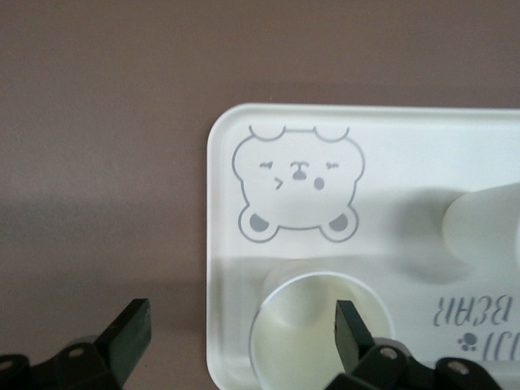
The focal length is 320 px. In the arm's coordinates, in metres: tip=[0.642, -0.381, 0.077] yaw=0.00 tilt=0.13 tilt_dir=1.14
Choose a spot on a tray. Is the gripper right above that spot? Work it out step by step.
Tray: at (340, 190)
Spot straight below the gripper: (244, 282)
Error right in the image ≈ 0.077 m
Error up in the image ≈ 0.070 m
Image right, in the arm's axes = (cos(yaw), sin(yaw)) = (cos(0.00), sin(0.00)) = (1.000, 0.000)
Image up, in the arm's axes = (-sin(yaw), cos(yaw)) = (0.000, 1.000)
Move = error right × image right + error up × image up = 0.077 × (1.000, 0.000) + 0.070 × (0.000, 1.000) = (0.077, 0.070) m
Target = tip + move = (0.642, -0.381) + (0.077, 0.070) = (0.719, -0.311) m
Length of the move = √(0.077² + 0.070²) = 0.104 m
Lined up (within 0.02 m)? 0.104 ≥ 0.02, so no
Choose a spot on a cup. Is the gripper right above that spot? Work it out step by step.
Cup: at (481, 223)
Spot straight below the gripper: (244, 282)
Error right in the image ≈ 0.158 m
Error up in the image ≈ 0.044 m
Image right, in the arm's axes = (cos(yaw), sin(yaw)) = (cos(0.00), sin(0.00)) = (1.000, 0.000)
Image up, in the arm's axes = (-sin(yaw), cos(yaw)) = (0.000, 1.000)
Move = error right × image right + error up × image up = 0.158 × (1.000, 0.000) + 0.044 × (0.000, 1.000) = (0.158, 0.044) m
Target = tip + move = (0.642, -0.381) + (0.158, 0.044) = (0.800, -0.337) m
Length of the move = √(0.158² + 0.044²) = 0.164 m
Lined up (within 0.02 m)? 0.164 ≥ 0.02, so no
